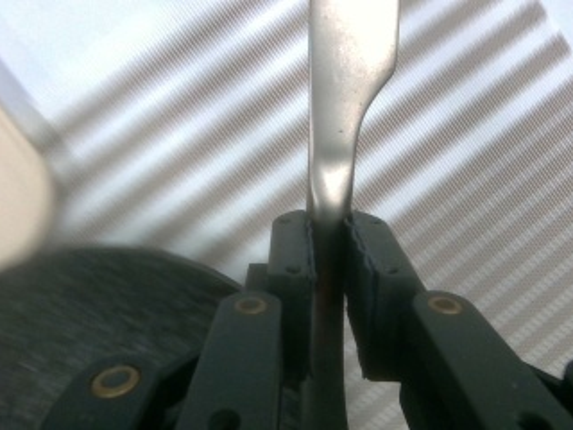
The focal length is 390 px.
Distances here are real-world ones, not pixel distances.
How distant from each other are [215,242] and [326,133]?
0.387 ft

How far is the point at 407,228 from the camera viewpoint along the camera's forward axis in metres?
0.196

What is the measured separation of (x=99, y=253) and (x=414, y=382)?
141 millimetres

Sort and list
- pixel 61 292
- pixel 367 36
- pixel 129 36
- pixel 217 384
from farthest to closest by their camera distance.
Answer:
pixel 129 36
pixel 61 292
pixel 367 36
pixel 217 384

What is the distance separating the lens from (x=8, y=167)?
0.599 feet

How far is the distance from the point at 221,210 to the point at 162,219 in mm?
29

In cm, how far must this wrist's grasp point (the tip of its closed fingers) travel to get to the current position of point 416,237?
10.0

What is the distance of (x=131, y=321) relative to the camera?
0.171 m

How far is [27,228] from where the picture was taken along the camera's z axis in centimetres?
17.9

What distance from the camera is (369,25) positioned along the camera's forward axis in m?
0.085

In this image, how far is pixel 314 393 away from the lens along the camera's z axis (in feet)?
0.297

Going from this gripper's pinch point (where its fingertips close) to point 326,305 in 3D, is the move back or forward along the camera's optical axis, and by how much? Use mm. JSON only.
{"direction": "back", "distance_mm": 17}

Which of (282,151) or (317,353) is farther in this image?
(282,151)

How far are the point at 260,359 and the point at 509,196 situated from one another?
0.187 meters

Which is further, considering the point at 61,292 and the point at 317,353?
the point at 61,292

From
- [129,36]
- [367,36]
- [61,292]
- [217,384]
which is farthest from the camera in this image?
[129,36]

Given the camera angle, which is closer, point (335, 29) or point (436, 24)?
point (335, 29)

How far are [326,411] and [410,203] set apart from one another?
5.09 inches

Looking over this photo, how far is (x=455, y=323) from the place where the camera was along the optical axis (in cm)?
6.6

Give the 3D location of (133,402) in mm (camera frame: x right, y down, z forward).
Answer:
(-21, 26, 53)

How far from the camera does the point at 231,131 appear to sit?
0.192 m

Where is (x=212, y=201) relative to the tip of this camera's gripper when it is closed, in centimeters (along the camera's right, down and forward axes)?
(-4.7, -1.5, 7.9)

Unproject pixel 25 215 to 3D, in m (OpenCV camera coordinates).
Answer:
(-0.120, 0.000, 0.179)

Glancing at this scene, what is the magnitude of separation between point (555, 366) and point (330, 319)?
174 mm

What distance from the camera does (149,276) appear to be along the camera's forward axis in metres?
0.167

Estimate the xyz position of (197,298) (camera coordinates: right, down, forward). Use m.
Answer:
(-0.038, 0.036, 0.169)

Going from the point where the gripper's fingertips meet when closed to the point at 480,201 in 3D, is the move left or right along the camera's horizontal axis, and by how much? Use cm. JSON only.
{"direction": "right", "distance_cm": 9.0}
